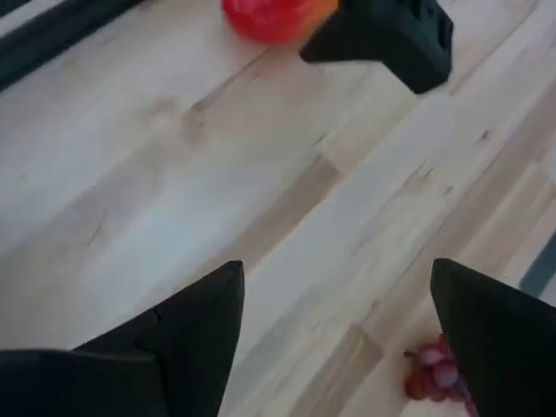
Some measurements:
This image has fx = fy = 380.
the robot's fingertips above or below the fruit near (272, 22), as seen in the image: below
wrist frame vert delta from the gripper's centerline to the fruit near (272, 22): up 4 in
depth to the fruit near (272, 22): 12 in
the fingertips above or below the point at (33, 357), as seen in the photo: above
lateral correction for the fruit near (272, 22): left
